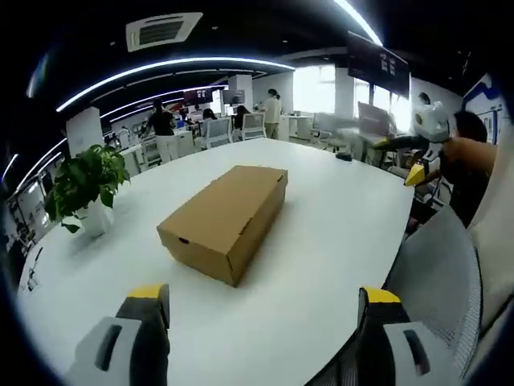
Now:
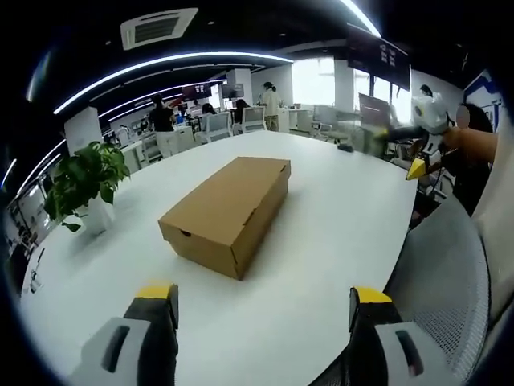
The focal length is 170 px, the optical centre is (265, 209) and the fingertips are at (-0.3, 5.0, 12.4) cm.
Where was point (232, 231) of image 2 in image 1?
[228, 240]
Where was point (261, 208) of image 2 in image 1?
[257, 217]
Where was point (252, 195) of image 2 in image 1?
[249, 203]
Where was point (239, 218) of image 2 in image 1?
[236, 227]
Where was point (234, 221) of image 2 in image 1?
[231, 229]
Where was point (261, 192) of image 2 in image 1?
[258, 201]
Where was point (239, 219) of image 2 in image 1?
[236, 227]
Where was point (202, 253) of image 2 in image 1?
[199, 260]
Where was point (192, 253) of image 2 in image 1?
[189, 260]
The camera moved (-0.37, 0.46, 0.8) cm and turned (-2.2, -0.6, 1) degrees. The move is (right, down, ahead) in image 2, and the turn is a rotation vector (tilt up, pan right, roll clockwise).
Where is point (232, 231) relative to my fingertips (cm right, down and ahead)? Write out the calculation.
In image 1: (228, 240)
Lens distortion: small
Corrected for the turn = (228, 240) rotated by (2.2, 0.6, -1) degrees = (231, 234)
Disparity in y = 234 - 231 = 3 px, too small to triangulate
Depth ≈ 22.2 cm
Right of the camera = (x - centre x) * depth / focal length = (232 - 265) * 22.2 / 170 = -4.3 cm
Down from the camera = (y - centre y) * depth / focal length = (231 - 209) * 22.2 / 170 = 2.9 cm
Offset = (right, down, depth) - fingertips = (-4.3, 2.9, 22.2) - (-0.3, 5.0, 12.4) = (-4.0, -2.1, 9.8) cm
Between the fingers? no
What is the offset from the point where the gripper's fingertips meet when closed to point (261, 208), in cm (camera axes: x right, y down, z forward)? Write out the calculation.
In image 1: (257, 217)
Lens distortion: small
Corrected for the turn = (257, 217) rotated by (2.2, 0.6, -1) degrees = (259, 211)
Disparity in y = 211 - 208 = 3 px, too small to triangulate
Depth ≈ 28.2 cm
Right of the camera = (x - centre x) * depth / focal length = (261 - 265) * 28.2 / 170 = -0.7 cm
Down from the camera = (y - centre y) * depth / focal length = (208 - 209) * 28.2 / 170 = -0.2 cm
Offset = (right, down, depth) - fingertips = (-0.7, -0.2, 28.2) - (-0.3, 5.0, 12.4) = (-0.4, -5.2, 15.8) cm
Between the fingers? no
